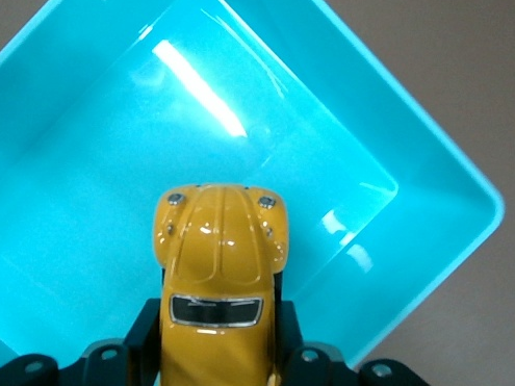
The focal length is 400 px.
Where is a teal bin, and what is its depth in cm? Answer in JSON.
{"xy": [184, 60], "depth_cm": 29.3}
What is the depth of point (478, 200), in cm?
22.5
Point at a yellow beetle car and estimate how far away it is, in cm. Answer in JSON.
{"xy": [219, 234], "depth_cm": 13.1}
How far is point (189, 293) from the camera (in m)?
0.130
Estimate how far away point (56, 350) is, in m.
0.316
